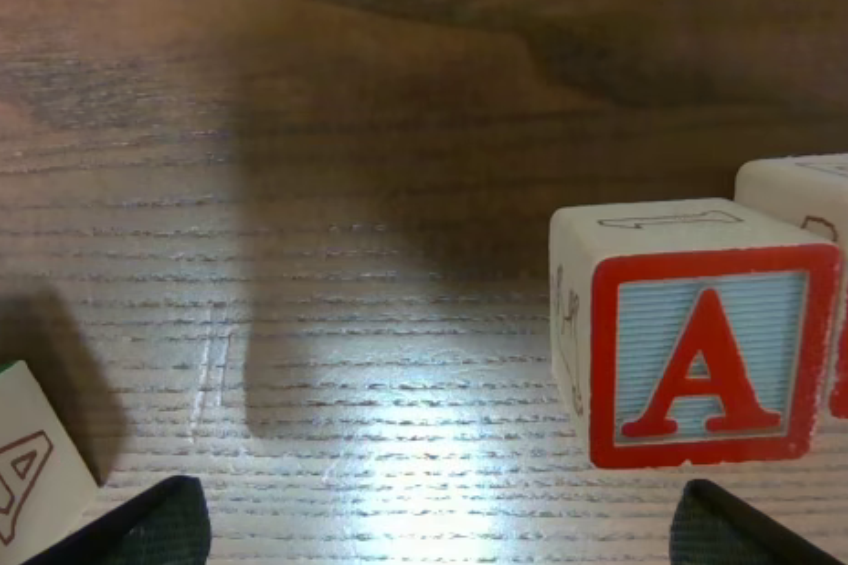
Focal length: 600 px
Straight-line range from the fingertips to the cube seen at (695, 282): 2.1 inches.
